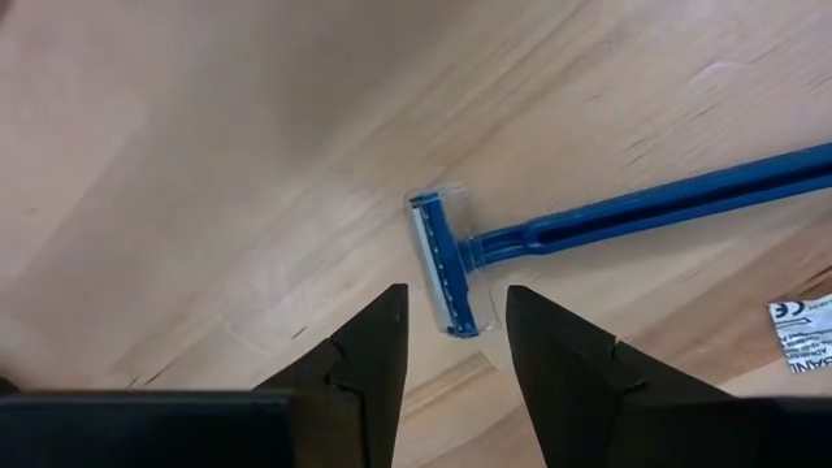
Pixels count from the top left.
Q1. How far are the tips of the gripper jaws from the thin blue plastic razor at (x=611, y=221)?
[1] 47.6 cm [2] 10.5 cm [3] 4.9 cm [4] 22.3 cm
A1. [3] 4.9 cm

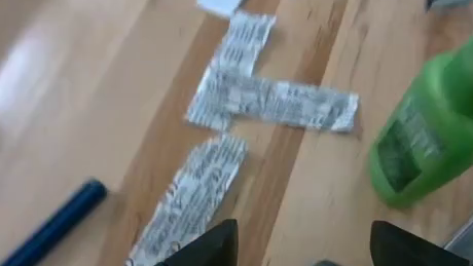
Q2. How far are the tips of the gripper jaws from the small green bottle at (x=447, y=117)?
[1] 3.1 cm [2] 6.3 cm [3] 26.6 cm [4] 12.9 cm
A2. [2] 6.3 cm

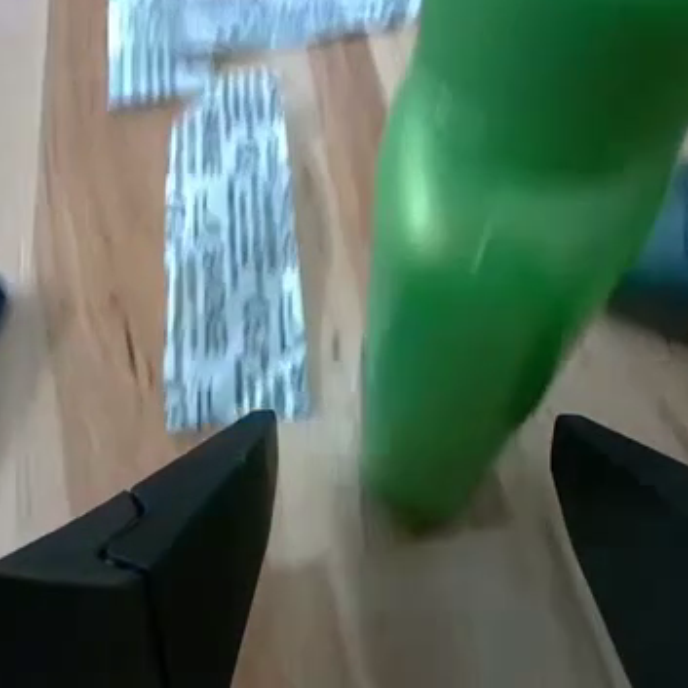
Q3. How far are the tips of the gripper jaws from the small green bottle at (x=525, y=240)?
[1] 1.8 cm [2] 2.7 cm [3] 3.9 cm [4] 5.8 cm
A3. [4] 5.8 cm

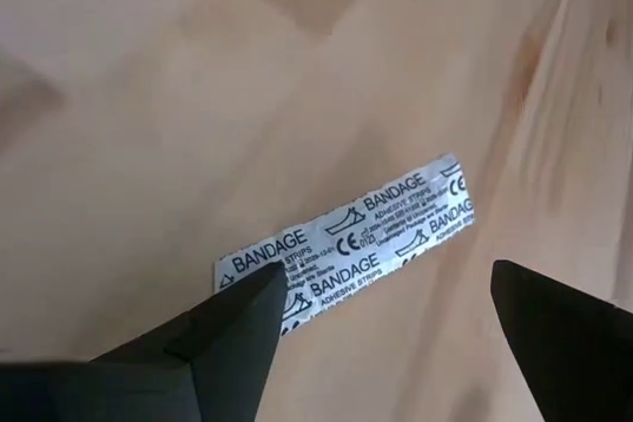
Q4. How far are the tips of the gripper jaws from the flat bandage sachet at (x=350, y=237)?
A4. 1.7 cm

